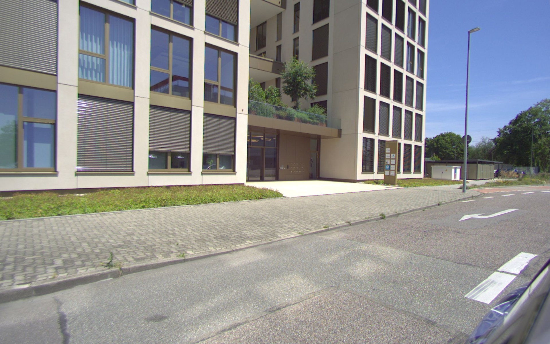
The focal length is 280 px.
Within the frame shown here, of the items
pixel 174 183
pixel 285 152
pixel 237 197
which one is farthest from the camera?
pixel 285 152

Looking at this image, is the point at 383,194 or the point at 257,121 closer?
the point at 383,194

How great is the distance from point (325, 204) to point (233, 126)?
7.40 meters

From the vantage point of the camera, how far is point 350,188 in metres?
18.5

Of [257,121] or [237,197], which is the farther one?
[257,121]

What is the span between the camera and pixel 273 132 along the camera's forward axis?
927 inches

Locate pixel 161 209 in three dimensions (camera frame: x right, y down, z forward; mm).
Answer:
(-3479, 1231, 9004)

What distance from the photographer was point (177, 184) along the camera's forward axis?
13.9 meters

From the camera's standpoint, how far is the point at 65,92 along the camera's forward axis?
10.9 meters

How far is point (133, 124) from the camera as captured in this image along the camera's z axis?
12604 millimetres

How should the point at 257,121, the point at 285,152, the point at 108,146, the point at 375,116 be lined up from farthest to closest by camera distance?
1. the point at 375,116
2. the point at 285,152
3. the point at 257,121
4. the point at 108,146

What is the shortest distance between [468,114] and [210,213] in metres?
18.1

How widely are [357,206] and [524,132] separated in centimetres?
7576

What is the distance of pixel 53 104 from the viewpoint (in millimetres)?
11067

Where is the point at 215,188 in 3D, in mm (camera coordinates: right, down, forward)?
(-2651, 889, 13502)

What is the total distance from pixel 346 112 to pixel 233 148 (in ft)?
42.9

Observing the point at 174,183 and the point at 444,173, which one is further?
the point at 444,173

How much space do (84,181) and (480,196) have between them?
19.9 m

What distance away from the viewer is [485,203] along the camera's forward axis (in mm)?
12979

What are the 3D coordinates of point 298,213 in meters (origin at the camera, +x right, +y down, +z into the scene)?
(0.88, 1.39, 9.23)

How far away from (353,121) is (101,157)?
19392mm

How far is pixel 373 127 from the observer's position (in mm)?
26027

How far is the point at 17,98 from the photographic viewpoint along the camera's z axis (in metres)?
10.4
